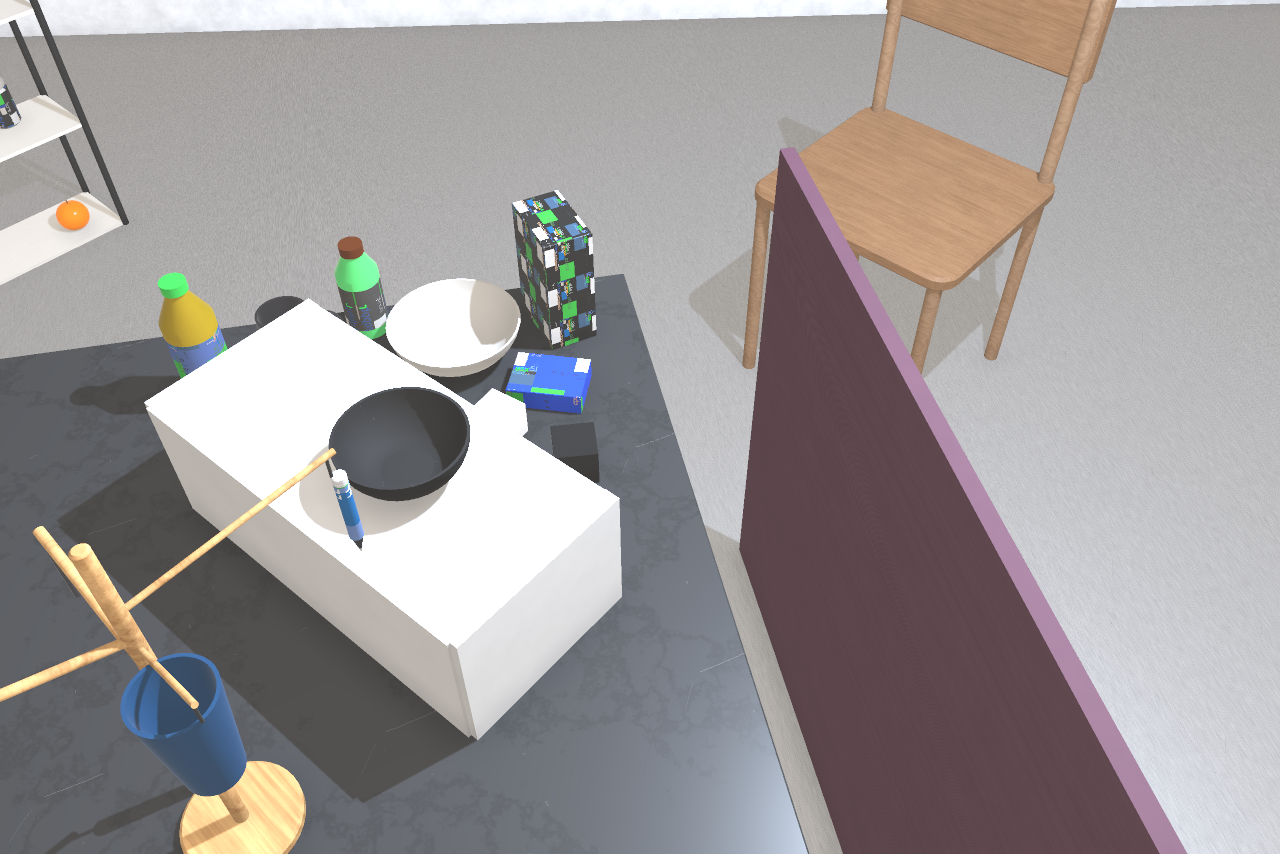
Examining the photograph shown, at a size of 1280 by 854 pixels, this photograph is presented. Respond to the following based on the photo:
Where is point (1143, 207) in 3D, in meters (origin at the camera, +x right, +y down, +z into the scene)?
(1.286, -0.561, 2.837)

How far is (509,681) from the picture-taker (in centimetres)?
105.4

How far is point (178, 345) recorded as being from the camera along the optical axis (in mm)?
1283

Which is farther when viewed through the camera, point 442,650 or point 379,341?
point 379,341

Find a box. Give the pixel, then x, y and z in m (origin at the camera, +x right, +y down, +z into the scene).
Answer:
(555, 268), at (-0.102, -0.192, 1.344)

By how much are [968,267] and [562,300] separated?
88.7 cm

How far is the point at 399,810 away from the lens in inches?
39.88

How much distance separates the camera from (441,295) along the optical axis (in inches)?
57.36

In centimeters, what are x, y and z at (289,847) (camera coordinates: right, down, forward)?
(-31.0, 37.2, 98.2)

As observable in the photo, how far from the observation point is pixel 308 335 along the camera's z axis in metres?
1.215

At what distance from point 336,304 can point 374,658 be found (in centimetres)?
161.6

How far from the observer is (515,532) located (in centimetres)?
102.8

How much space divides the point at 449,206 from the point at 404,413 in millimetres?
1853

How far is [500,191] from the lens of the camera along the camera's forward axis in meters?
2.895

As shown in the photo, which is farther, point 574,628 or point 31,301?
point 31,301

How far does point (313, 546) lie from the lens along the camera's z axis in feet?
3.388

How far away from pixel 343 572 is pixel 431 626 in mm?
117

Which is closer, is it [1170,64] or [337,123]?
[337,123]
